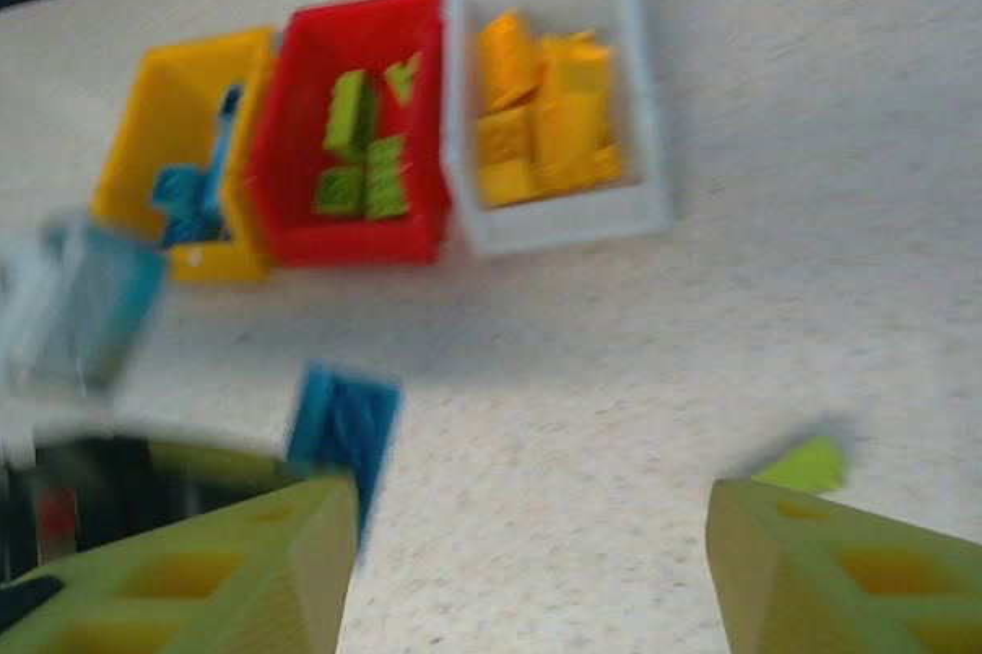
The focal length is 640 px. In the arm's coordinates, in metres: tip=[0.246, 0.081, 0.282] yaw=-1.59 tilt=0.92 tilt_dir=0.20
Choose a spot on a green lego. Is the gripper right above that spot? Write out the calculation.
Green lego: pixel (356, 103)
Going straight down, the gripper lands at: (670, 551)
Gap right in the image ≈ -0.194 m
Gap up in the image ≈ 0.302 m
Image right, in the arm's axes = (cos(yaw), sin(yaw)) = (cos(-1.59), sin(-1.59)) = (-0.019, -1.000)
Image up, in the arm's axes = (-sin(yaw), cos(yaw)) = (1.000, -0.019)
Move = gap right × image right + gap up × image up = -0.194 × (-0.019, -1.000) + 0.302 × (1.000, -0.019) = (0.306, 0.188) m
Goal = tip + move = (0.246, 0.081) + (0.306, 0.188) = (0.552, 0.269) m
Distance to move = √(0.306² + 0.188²) = 0.359 m
Lined up (within 0.02 m)? 0.359 ≥ 0.02, so no
